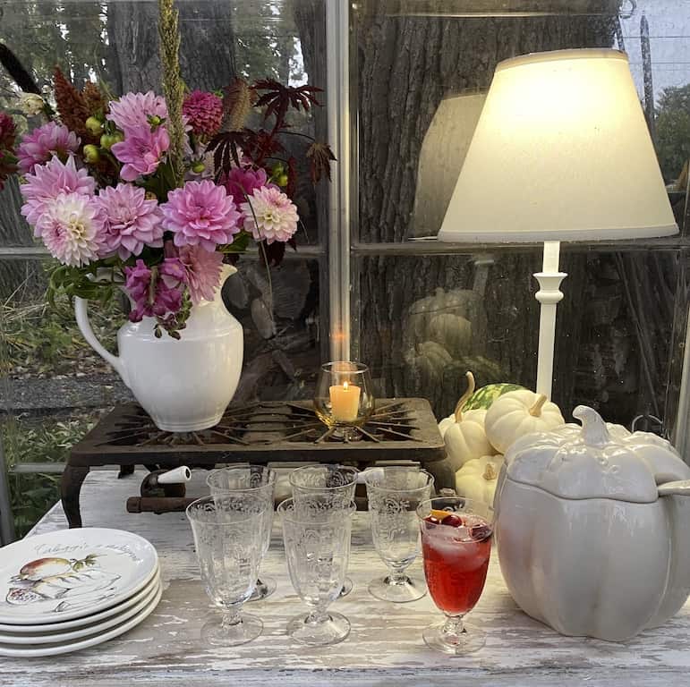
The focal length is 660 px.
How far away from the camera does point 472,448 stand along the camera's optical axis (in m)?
1.24

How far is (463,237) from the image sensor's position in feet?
3.66

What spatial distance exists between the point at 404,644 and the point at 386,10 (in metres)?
1.21

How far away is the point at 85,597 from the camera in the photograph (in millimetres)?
862

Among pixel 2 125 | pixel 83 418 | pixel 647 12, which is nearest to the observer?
pixel 2 125

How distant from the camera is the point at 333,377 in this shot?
1195 millimetres

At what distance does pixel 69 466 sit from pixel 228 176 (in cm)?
54

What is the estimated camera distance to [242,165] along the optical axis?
1090mm

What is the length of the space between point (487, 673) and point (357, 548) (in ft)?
1.15

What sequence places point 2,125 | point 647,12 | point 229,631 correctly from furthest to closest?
point 647,12
point 2,125
point 229,631

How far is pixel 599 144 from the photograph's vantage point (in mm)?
1018

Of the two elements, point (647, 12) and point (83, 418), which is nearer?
point (647, 12)

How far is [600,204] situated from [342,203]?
0.61 metres

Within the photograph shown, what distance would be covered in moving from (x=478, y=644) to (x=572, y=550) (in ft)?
0.56

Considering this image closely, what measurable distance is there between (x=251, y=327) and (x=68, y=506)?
0.59 m

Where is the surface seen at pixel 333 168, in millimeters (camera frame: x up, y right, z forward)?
(385, -26, 1449)

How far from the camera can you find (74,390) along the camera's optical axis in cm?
160

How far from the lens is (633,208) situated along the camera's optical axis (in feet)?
3.35

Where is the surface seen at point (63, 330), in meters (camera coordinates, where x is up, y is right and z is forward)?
(0.03, -0.67, 1.57)

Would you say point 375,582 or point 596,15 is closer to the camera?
point 375,582

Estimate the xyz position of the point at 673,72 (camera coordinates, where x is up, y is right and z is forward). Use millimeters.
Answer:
(576, 696, 1395)

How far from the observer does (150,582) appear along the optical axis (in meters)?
0.91

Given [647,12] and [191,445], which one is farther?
[647,12]
